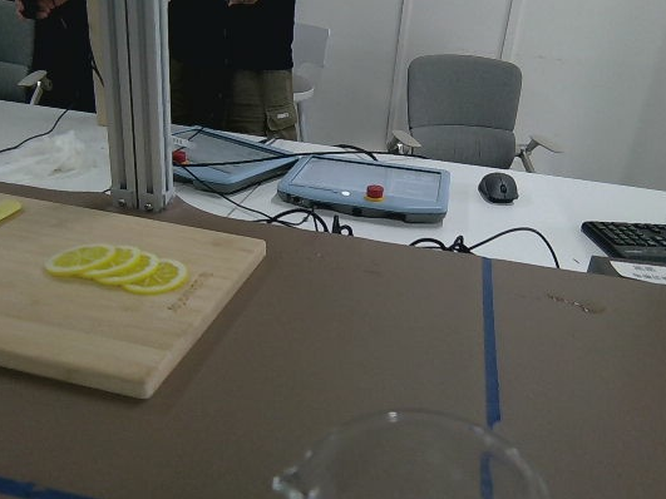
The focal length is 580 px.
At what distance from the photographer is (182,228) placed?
2.010 feet

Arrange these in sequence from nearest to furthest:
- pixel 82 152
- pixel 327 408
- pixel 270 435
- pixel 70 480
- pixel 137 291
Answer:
pixel 70 480, pixel 270 435, pixel 327 408, pixel 137 291, pixel 82 152

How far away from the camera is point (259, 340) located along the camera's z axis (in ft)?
1.572

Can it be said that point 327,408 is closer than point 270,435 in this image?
No

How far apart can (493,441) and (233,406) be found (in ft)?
0.581

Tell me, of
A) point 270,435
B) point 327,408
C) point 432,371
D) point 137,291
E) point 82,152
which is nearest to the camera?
point 270,435

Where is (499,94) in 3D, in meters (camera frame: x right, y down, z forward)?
(0.599, -0.557, 2.053)

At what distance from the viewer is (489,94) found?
6.725 feet

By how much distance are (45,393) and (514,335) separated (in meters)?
0.374

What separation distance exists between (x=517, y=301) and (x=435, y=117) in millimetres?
1601

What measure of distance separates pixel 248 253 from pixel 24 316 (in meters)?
0.200

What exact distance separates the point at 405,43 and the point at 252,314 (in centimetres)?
208.2

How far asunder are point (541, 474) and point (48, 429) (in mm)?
317

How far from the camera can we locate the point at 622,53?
7.270ft

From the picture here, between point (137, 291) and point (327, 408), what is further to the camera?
point (137, 291)

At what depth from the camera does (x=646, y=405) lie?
439 millimetres

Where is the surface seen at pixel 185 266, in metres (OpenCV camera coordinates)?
(-0.134, 0.015, 0.532)

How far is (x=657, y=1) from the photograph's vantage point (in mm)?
2118

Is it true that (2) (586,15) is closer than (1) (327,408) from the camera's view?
No

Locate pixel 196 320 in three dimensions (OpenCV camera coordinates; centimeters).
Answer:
(-10.8, 5.6, 46.7)

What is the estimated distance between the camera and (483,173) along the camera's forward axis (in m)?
1.238

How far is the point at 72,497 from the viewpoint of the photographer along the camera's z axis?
0.335 m

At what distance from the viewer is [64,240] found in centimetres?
57.0
